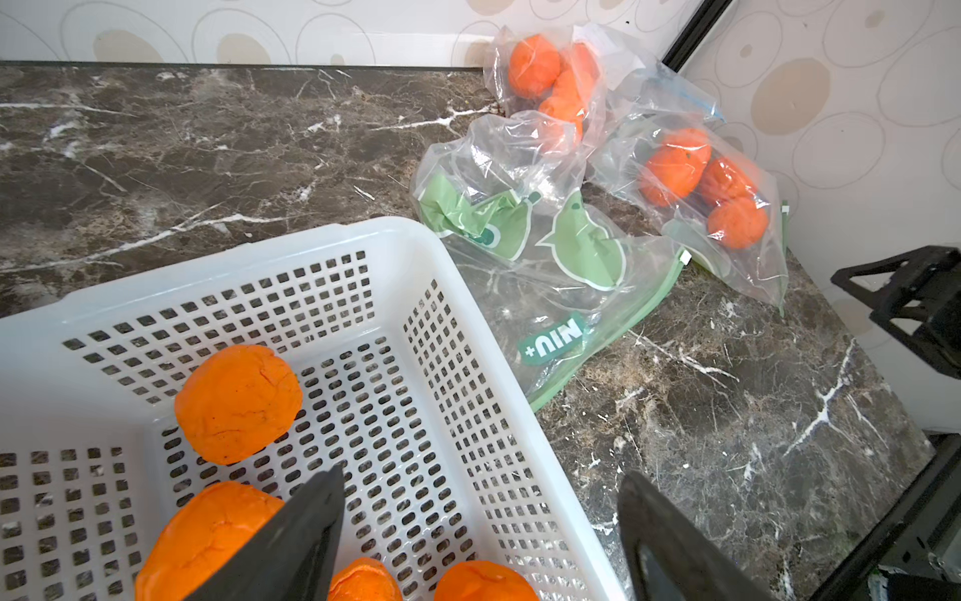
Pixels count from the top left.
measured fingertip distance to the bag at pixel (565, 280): 9.7 inches
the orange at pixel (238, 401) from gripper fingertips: 7.2 inches
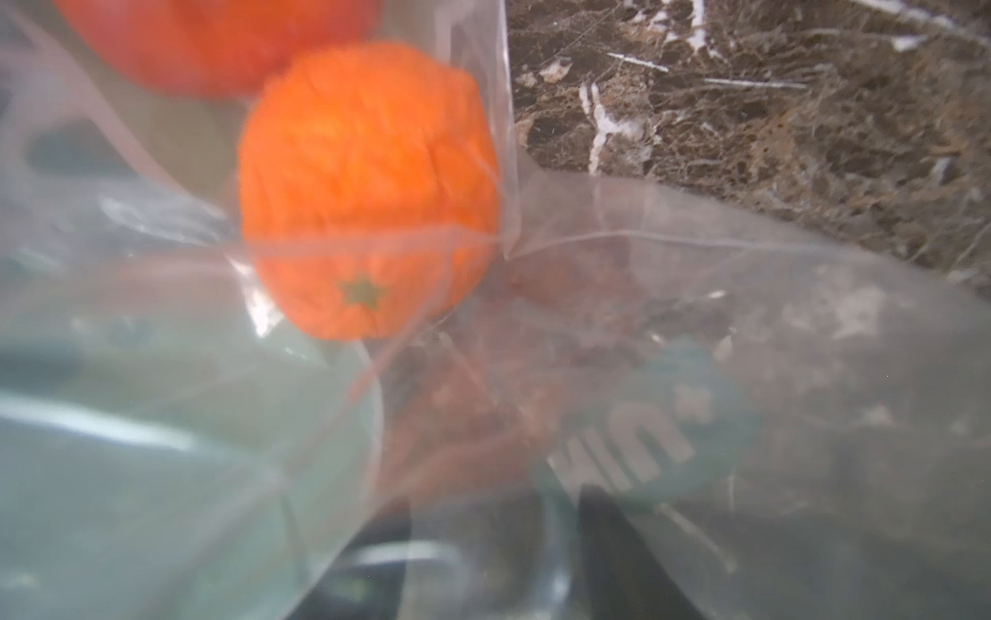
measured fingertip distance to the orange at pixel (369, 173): 3.5 inches
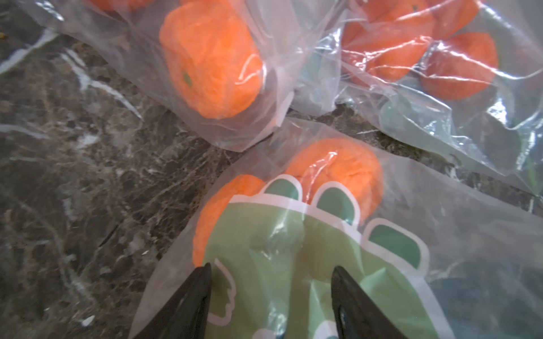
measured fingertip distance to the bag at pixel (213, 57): 4.6 inches
